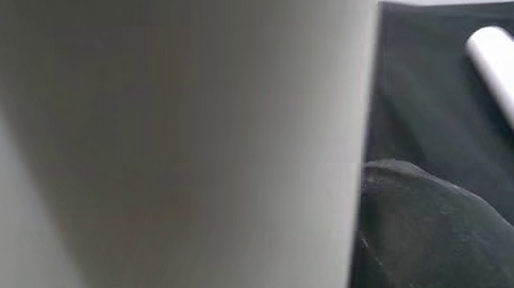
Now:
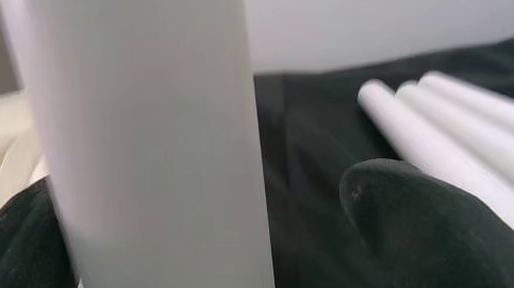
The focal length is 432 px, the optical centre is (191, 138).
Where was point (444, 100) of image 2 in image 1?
out of view
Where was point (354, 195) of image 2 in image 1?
on the gripper
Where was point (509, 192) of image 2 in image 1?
out of view
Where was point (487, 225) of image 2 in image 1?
on the gripper
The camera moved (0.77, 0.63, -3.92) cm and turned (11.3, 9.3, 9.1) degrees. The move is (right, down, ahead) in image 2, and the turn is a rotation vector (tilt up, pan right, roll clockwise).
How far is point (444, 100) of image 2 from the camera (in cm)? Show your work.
Same point in image 1: out of view, so can't triangulate
Depth by eye ≈ 29.2 cm
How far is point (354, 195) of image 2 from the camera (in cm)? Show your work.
Same point in image 1: it moves with the camera, so can't triangulate
Depth by eye ≈ 9.0 cm
